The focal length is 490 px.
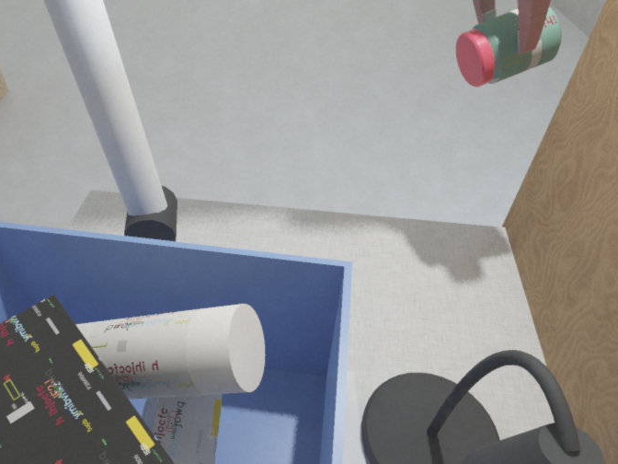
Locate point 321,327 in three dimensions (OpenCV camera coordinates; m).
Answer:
(0.014, 0.110, 0.567)

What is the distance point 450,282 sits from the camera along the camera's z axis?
775 mm

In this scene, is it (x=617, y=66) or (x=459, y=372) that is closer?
(x=617, y=66)

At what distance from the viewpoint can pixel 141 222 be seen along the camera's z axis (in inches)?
24.28

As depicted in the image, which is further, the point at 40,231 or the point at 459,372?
the point at 459,372

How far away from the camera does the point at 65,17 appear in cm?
44.3

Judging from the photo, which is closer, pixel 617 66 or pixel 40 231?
pixel 40 231

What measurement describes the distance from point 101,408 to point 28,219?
195.1 cm

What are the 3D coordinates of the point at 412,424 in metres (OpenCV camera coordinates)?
(0.122, 0.229, 0.588)

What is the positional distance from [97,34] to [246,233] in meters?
0.42

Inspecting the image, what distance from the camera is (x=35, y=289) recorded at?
574 mm

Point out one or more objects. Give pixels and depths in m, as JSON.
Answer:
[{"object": "bottle", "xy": [182, 352], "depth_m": 0.408}, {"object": "jar", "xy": [499, 49], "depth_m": 0.539}]

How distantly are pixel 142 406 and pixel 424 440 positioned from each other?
13.45 inches

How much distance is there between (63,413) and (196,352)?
10.8 centimetres

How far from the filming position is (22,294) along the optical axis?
58.4 centimetres

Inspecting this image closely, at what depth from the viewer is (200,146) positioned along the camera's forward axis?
241.7 cm

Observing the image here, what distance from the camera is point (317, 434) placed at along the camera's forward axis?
1.927 ft

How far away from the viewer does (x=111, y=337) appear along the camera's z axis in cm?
43.8
